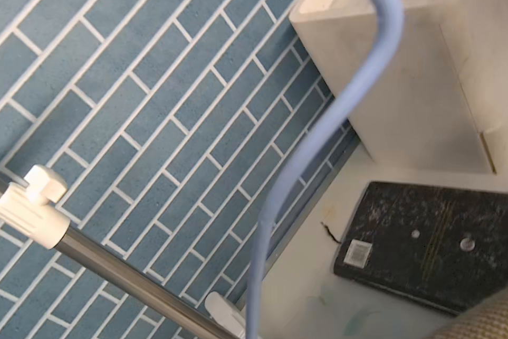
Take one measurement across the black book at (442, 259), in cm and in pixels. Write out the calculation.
Actual span ≈ 15.1 cm
Edges: (437, 310), (450, 187)
Span in the image = sqrt((450 - 437)^2 + (310 - 187)^2) = 124 px
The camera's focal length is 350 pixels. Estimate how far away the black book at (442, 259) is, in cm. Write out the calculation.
Distance from the camera = focal length * actual span / span in the image = 350 * 15.1 / 124 = 42.6 cm
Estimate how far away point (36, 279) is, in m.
0.48
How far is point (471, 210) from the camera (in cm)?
43.1
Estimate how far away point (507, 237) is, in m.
0.39
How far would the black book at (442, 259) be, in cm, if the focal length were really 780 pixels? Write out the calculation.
Distance from the camera = focal length * actual span / span in the image = 780 * 15.1 / 124 = 95.0 cm
